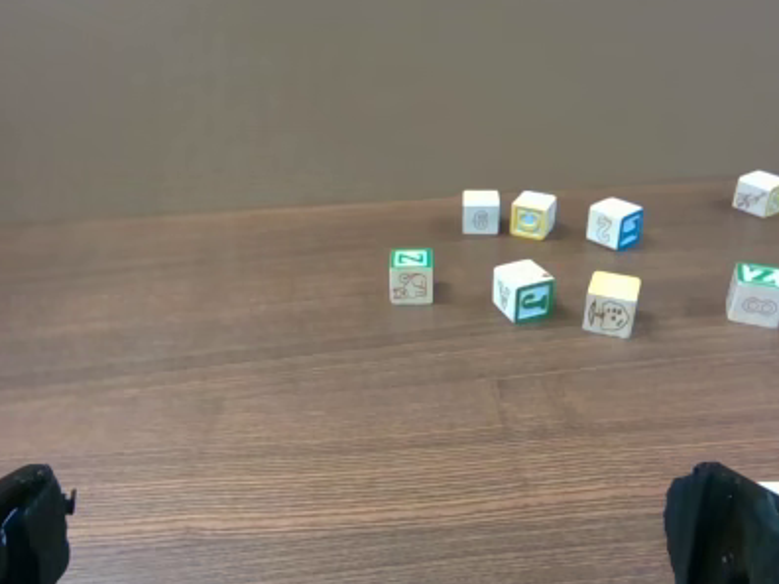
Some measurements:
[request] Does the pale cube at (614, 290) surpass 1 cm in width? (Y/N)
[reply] Y
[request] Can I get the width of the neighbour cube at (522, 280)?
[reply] It's about 3.9 cm across.
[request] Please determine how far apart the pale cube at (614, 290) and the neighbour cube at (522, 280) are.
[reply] Roughly 5.9 cm.
